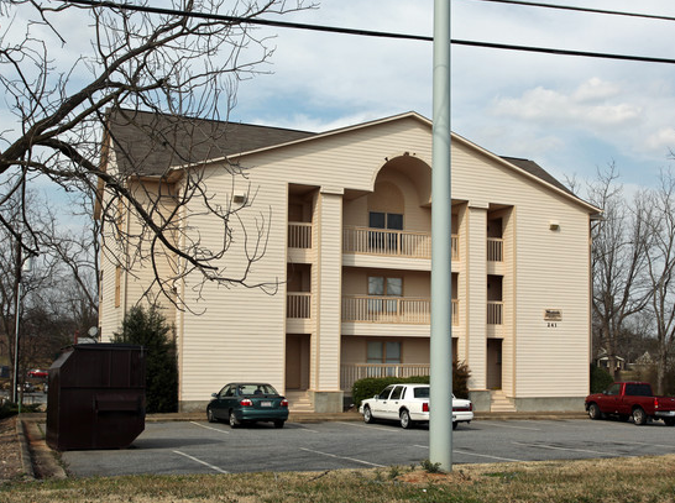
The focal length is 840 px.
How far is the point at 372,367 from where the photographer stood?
3428 centimetres

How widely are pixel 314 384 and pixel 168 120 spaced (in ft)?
70.6

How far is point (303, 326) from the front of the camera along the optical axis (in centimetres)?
3207

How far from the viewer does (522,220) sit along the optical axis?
3563 centimetres

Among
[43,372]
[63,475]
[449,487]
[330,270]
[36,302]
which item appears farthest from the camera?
[43,372]

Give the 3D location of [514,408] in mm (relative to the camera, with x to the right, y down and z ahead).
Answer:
(7345, 6499, 34833)

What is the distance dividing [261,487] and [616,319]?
2241 inches

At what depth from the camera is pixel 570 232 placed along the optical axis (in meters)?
36.6

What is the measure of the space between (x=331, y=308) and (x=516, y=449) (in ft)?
48.1

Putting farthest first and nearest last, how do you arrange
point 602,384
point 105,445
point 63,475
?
point 602,384 > point 105,445 > point 63,475

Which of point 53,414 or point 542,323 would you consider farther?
point 542,323

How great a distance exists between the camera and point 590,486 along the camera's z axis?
10.5 m

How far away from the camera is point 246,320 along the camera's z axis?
1206 inches

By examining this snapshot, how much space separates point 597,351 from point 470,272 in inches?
1357

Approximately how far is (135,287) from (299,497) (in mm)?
24140

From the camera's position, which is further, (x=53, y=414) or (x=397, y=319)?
(x=397, y=319)

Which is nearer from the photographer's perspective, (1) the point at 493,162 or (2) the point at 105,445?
(2) the point at 105,445

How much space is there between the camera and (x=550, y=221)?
36170 millimetres

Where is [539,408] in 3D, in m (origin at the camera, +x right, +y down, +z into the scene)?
(8.49, 6.59, 35.31)

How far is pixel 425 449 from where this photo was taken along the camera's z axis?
18.0m

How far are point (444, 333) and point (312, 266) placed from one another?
21969 mm

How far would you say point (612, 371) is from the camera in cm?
5445

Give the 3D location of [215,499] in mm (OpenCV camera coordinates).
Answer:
(-1313, 2680, 9140)
